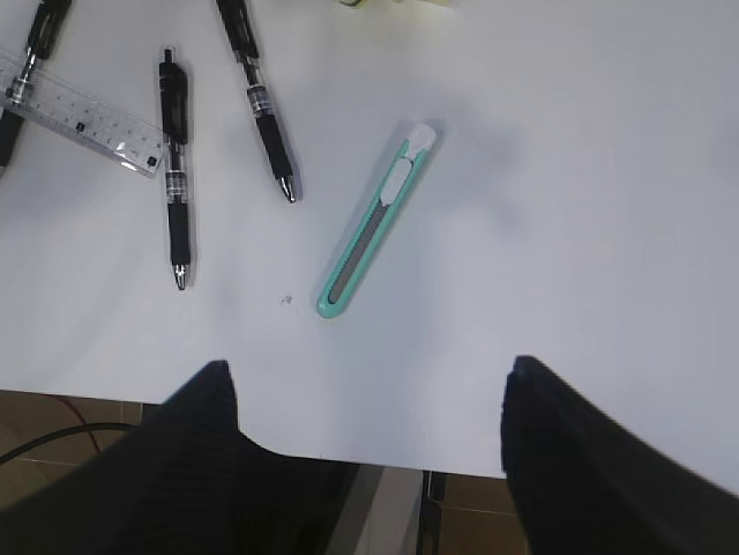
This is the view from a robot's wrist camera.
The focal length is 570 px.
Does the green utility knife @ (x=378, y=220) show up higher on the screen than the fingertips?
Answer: yes
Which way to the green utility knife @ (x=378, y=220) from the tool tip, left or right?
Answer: right
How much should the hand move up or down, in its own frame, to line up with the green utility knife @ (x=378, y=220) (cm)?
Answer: 4.5 cm down
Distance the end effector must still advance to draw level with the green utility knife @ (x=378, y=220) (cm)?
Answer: 21.1 cm
